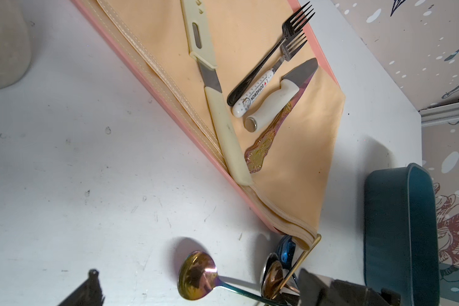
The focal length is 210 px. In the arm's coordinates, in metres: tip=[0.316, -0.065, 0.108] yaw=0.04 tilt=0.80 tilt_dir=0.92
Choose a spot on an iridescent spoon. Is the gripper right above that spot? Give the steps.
Iridescent spoon: at (198, 281)
Spot straight below the gripper: (138, 242)
Offset right in the picture ~ 0.053 m
Offset up in the picture ~ -0.036 m
Picture right, in the arm's axes = (cos(yaw), sin(yaw)) = (cos(0.04), sin(0.04)) = (0.999, 0.040)
Picture up, in the arm's axes = (-sin(yaw), cos(yaw)) = (-0.040, 0.999)
Move = offset right * picture right + offset up * picture up = 0.053 * (0.999, 0.040) + (-0.036) * (-0.040, 0.999) = (0.054, -0.034) m
Target = tip + move = (0.316, -0.065) + (0.054, -0.034) = (0.370, -0.099) m
Length of the move = sqrt(0.054**2 + (-0.034)**2) = 0.064 m
Lined up (within 0.02 m)? 0.064 >= 0.02, so no
